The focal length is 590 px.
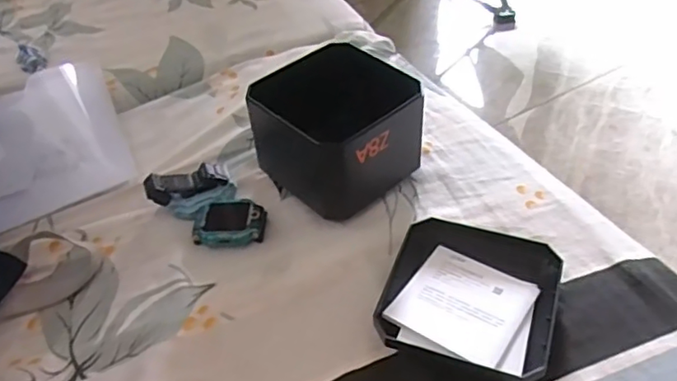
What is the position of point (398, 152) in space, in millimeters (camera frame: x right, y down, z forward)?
(46, -29, 452)

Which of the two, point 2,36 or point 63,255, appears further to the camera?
point 2,36

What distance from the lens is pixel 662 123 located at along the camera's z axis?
45.06 inches

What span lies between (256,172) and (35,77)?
30.6 cm

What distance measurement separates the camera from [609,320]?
38.3 cm

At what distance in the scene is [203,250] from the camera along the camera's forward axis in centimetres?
45.2

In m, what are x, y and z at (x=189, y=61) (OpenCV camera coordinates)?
(-0.166, -0.144, 0.664)

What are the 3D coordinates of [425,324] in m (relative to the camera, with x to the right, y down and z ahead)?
(0.055, 0.085, 0.375)

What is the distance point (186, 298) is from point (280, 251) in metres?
0.08

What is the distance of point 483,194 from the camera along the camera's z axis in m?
0.47

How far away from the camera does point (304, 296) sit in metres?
0.41

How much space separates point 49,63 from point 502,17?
1084 millimetres

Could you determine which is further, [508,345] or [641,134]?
[641,134]

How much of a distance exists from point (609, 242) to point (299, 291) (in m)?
0.23

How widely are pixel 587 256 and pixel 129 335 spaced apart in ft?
1.06

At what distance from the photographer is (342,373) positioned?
37.0cm

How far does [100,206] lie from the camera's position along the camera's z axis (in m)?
0.49

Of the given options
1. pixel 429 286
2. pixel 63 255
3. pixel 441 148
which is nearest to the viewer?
pixel 429 286

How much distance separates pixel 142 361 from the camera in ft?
1.26

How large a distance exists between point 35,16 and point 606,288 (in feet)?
2.40

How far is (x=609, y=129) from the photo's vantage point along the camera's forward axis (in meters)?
1.14

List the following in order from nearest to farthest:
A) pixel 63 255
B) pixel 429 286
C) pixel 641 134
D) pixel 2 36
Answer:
1. pixel 429 286
2. pixel 63 255
3. pixel 2 36
4. pixel 641 134

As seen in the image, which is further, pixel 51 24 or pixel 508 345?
pixel 51 24
